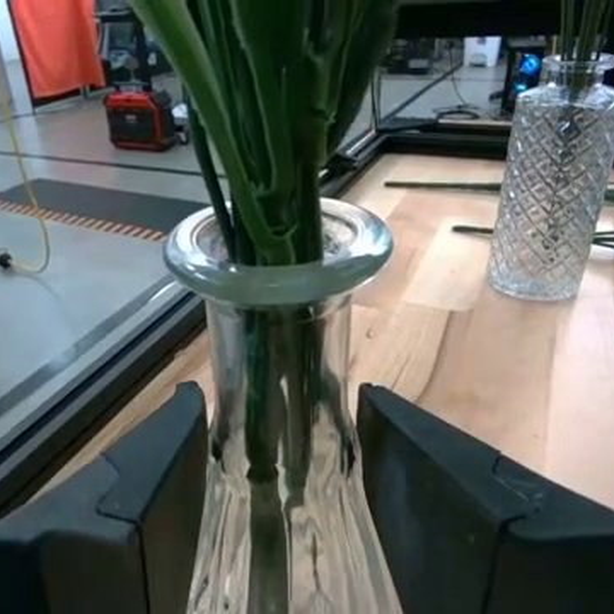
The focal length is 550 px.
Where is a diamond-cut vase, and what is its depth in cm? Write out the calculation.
Location: (572, 111)
Edge pixels: (522, 298), (584, 62)
Size in the image = sqrt((584 - 522)^2 + (298 - 62)^2) = 244 px
Physical size ≈ 13.2 cm
Distance from the camera = focal length * physical size / size in the image = 550 * 13.2 / 244 = 29.8 cm
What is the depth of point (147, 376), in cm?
29.3
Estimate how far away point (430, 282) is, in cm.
36.0
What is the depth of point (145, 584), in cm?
6.1
